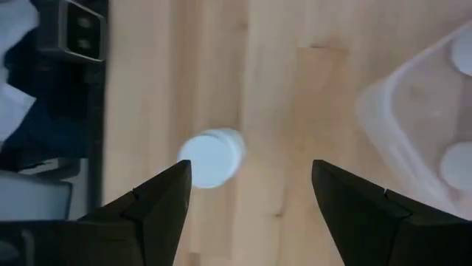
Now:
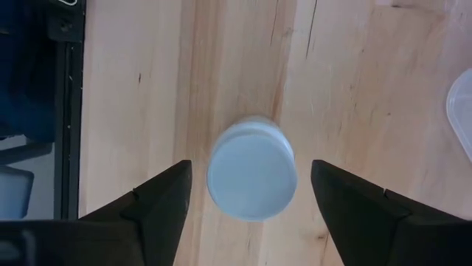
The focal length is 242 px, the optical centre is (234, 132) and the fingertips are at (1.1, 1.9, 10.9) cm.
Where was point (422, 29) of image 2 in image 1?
[334, 62]
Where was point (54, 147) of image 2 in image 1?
[86, 160]
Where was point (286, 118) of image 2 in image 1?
[246, 128]
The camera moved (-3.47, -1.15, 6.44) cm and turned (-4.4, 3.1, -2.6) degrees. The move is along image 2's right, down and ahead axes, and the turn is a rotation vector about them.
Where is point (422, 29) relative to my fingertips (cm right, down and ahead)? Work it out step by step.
In image 1: (334, 62)
Lens distortion: small
With the camera's turn undone = (334, 62) rotated by (4.4, -3.1, 2.6) degrees = (325, 47)
Shift in x = 325 - 422 = -97 px
Pixels from centre = 325 - 234 = 91 px
Depth = (focal length * move right - pixels from centre * move ahead) / shift = (242 * (-3.47) - 91 * 6.44) / (-97) = (-839.74 - 586.04) / (-97) = -1425.78 / (-97) = 14.7 cm
Right of the camera = (x - centre x) * depth / focal length = (422 - 234) * 14.7 / 242 = 11.4 cm
Down from the camera = (y - centre y) * depth / focal length = (29 - 132) * 14.7 / 242 = -6.3 cm
Offset = (right, down, depth) - fingertips = (11.4, -6.3, 14.7) - (1.1, 1.9, 10.9) = (10.3, -8.2, 3.8) cm
If I closed now, would that point be between the fingertips? no
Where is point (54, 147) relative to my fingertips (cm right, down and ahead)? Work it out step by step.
In image 1: (86, 160)
Lens distortion: small
With the camera's turn undone = (86, 160) rotated by (4.4, -3.1, 2.6) degrees = (67, 135)
Shift in x = 67 - 54 = 13 px
Pixels from centre = 67 - 234 = -167 px
Depth = (focal length * move right - pixels from centre * move ahead) / shift = (242 * (-3.47) - (-167) * 6.44) / 13 = (-839.74 - (-1075.48)) / 13 = 235.74 / 13 = 18.1 cm
Right of the camera = (x - centre x) * depth / focal length = (54 - 234) * 18.1 / 242 = -13.5 cm
Down from the camera = (y - centre y) * depth / focal length = (147 - 132) * 18.1 / 242 = 1.1 cm
Offset = (right, down, depth) - fingertips = (-13.5, 1.1, 18.1) - (1.1, 1.9, 10.9) = (-14.6, -0.8, 7.2) cm
If I closed now, would that point be between the fingertips? no
